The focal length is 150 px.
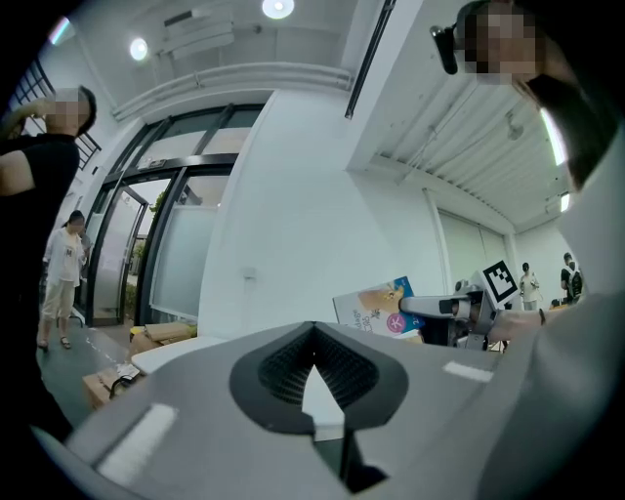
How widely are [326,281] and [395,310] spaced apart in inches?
35.38

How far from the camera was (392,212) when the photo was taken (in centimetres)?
139.6

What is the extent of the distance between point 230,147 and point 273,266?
217.2 centimetres

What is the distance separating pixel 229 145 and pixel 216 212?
1372 mm

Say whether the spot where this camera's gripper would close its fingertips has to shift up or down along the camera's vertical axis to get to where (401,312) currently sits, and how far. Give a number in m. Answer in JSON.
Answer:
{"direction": "down", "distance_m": 0.057}

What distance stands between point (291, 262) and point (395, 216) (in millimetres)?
1136

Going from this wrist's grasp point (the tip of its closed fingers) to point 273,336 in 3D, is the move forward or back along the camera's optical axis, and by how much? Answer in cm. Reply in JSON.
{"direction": "back", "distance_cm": 2.3}

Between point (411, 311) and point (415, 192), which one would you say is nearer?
point (411, 311)

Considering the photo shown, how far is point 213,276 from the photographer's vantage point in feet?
3.28

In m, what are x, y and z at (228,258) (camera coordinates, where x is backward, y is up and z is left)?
(-1.063, -0.077, 0.657)

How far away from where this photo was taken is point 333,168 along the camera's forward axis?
57.22 inches

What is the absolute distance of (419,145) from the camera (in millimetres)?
1258

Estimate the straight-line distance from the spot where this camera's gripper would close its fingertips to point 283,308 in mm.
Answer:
1007

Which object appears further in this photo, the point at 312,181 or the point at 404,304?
the point at 312,181

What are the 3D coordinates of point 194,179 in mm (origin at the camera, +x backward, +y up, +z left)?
(-1687, 1005, 1693)

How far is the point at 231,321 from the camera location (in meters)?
0.94

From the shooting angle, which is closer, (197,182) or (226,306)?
(226,306)

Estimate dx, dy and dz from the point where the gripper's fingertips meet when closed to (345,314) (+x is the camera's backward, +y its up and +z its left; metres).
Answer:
(-0.127, -0.061, -0.049)

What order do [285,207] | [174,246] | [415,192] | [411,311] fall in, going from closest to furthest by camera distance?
[411,311], [285,207], [174,246], [415,192]

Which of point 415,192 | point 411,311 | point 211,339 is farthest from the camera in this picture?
point 415,192

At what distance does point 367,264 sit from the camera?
119.4 centimetres

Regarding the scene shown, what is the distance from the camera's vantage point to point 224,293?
0.99 metres

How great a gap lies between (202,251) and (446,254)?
270.0 cm

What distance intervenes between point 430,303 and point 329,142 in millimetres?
1993

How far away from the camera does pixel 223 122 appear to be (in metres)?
2.11

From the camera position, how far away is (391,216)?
1377 mm

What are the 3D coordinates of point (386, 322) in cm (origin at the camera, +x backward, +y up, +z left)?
(-22.0, -12.7, -12.6)
